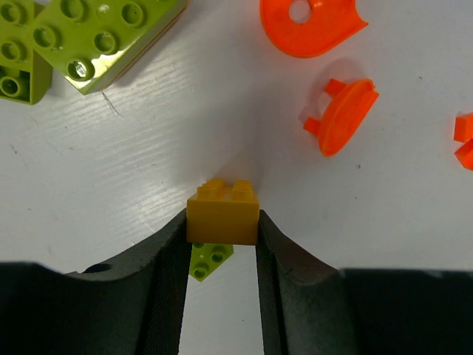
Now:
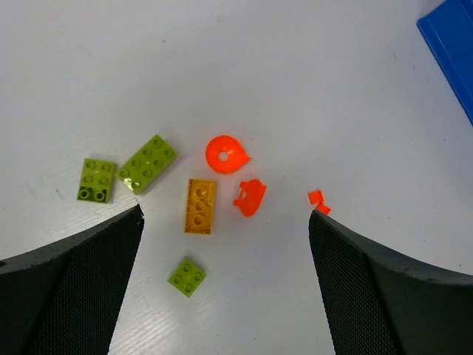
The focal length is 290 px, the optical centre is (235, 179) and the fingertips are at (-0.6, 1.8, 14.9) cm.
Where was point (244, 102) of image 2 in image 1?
out of view
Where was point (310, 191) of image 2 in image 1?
[463, 113]
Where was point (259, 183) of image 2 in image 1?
[368, 88]
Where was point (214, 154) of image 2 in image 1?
[281, 5]
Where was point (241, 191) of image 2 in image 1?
[326, 100]
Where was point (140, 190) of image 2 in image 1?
[99, 84]
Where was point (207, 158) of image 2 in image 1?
[263, 13]
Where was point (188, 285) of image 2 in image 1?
[200, 267]
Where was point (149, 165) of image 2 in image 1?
[109, 19]
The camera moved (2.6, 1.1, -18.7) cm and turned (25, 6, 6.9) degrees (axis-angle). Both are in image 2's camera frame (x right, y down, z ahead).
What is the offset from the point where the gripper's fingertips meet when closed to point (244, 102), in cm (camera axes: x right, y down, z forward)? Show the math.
Same point in image 1: out of view, so can't triangulate
Depth by eye ~ 38.5 cm
Right of the camera = (x - centre x) * depth / focal length = (244 - 235) * 38.5 / 290 = 1.2 cm
Down from the camera = (y - centre y) * depth / focal length = (102 - 179) * 38.5 / 290 = -10.2 cm
Offset = (right, down, depth) - fingertips = (1.2, -10.2, 38.5) - (-0.6, 1.8, 14.9) = (1.8, -12.0, 23.6) cm
Between the fingers? no
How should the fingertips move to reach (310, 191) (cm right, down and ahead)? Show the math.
Same point in image 1: (463, 113)
Lens distortion: small
With the camera's turn undone = (463, 113) rotated by (-25, -6, -6.9) degrees = (412, 218)
Shift in x = 412 - 310 = 102 px
Pixels from centre = 412 - 235 = 177 px
Depth = (focal length * move right - pixels from centre * move ahead) / shift = (290 * 2.6 - 177 * (-18.7)) / 102 = (754 - (-3309.9)) / 102 = 4063.9 / 102 = 39.8 cm
Right of the camera = (x - centre x) * depth / focal length = (310 - 235) * 39.8 / 290 = 10.3 cm
Down from the camera = (y - centre y) * depth / focal length = (191 - 179) * 39.8 / 290 = 1.6 cm
Offset = (right, down, depth) - fingertips = (10.3, 1.6, 39.8) - (-0.6, 1.8, 14.9) = (10.9, -0.2, 24.9) cm
Between the fingers? no
